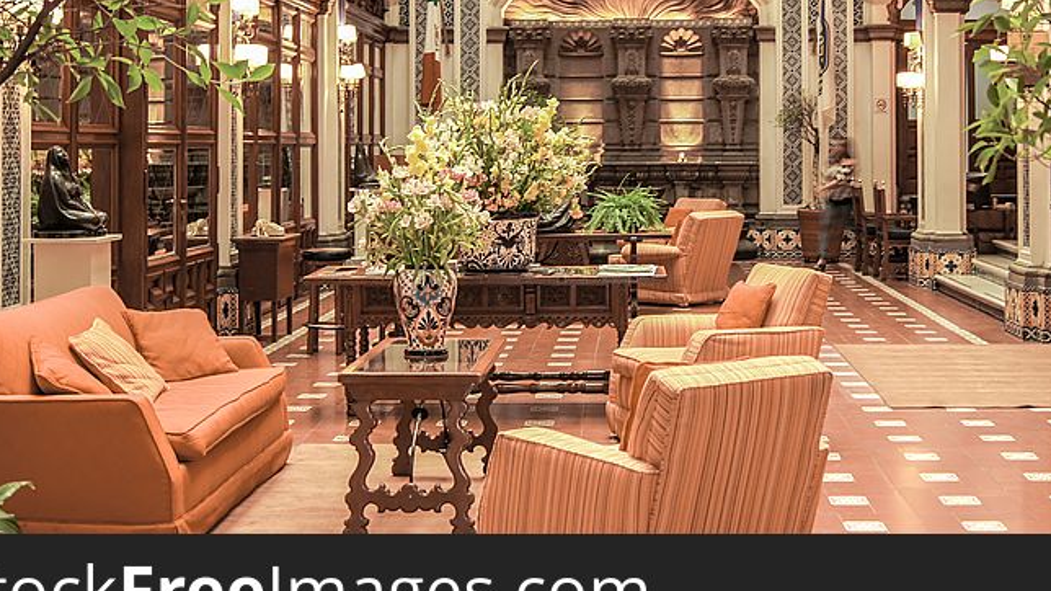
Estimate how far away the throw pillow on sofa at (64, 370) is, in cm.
455.1
